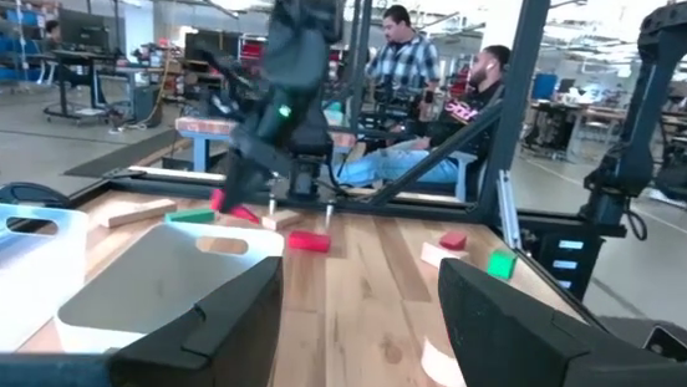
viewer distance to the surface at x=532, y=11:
0.70 m.
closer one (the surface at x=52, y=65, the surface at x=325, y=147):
The surface at x=325, y=147.
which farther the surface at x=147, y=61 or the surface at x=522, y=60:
The surface at x=147, y=61.
